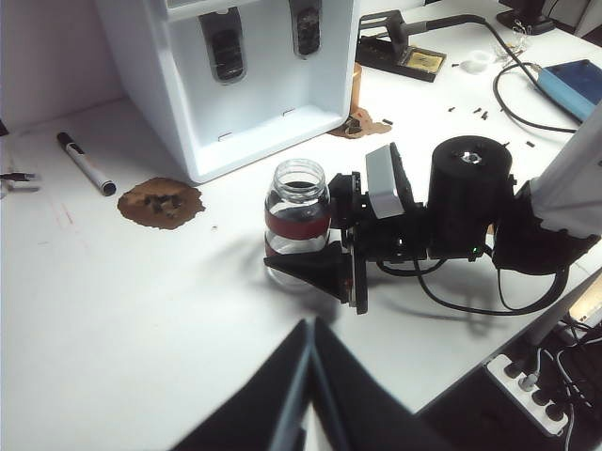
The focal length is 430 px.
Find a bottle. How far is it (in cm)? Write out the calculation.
Location: (297, 221)
Endpoints: (297, 159), (297, 253)
Apparent size = 253 - 159 = 94 px
Actual size ≈ 8.5 cm
Distance = focal length × actual size / apparent size = 430 × 8.5 / 94 = 38.9 cm
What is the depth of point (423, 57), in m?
0.745
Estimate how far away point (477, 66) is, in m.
0.727
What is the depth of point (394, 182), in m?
0.337
